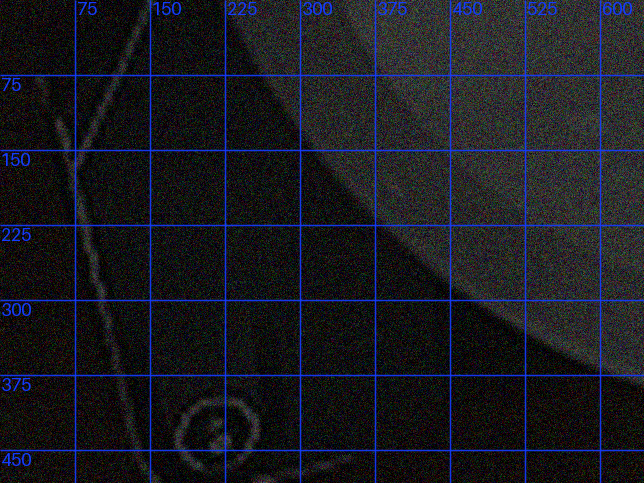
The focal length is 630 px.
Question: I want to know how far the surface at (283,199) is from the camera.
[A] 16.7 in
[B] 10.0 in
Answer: A

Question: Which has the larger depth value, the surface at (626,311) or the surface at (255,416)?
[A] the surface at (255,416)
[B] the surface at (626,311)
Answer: A

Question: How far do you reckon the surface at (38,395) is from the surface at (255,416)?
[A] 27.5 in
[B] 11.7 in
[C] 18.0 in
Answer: B

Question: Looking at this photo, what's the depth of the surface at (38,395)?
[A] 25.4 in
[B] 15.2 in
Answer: A

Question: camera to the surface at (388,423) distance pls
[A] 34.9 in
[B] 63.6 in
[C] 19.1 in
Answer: C

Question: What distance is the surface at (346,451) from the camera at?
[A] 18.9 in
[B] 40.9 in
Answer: A

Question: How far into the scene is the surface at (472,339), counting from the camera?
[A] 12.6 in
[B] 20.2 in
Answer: B

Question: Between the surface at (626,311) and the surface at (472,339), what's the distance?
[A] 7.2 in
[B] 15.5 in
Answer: B

